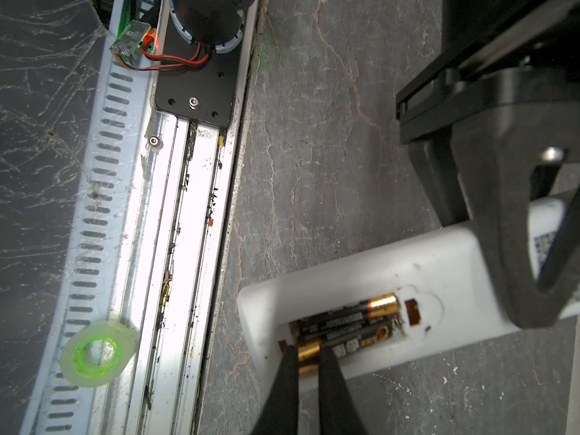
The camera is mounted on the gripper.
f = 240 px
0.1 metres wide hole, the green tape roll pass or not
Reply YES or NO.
YES
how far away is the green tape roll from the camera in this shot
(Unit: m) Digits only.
0.212
